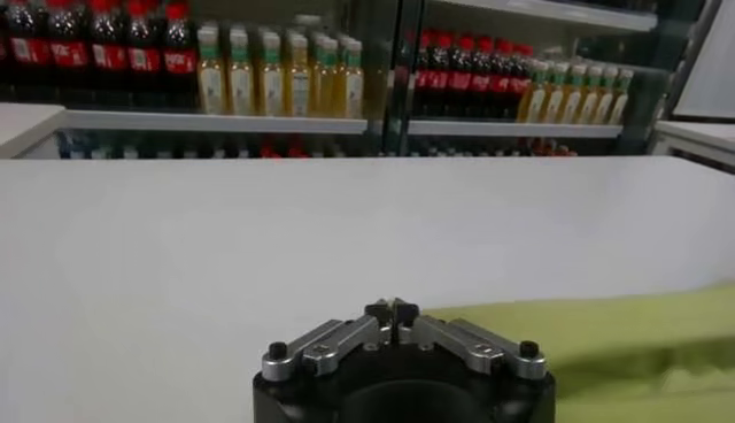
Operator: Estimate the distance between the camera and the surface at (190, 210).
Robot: 14.9 inches.
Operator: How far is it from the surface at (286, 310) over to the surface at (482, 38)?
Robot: 44.2 inches.
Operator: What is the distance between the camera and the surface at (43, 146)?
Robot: 24.0 inches.
